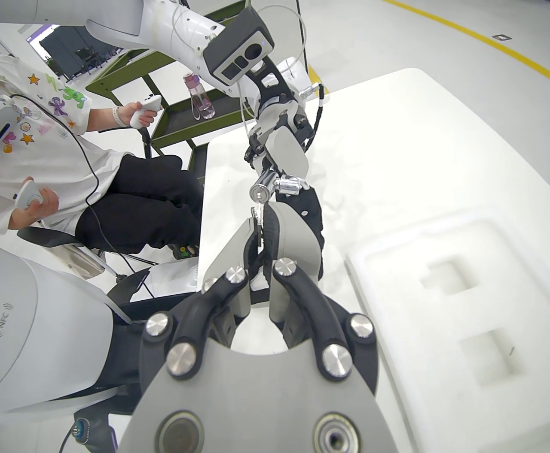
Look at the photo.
Answer this for the image: the key at [259, 220] closer to the camera than point [119, 35]? Reply YES or NO.
Answer: YES
Is point [169, 178] in excess of 20 inches from the lens? Reply YES or NO.
Answer: YES
Depth of point [462, 218] from the viewer? No need to be exact.
Answer: 10 inches
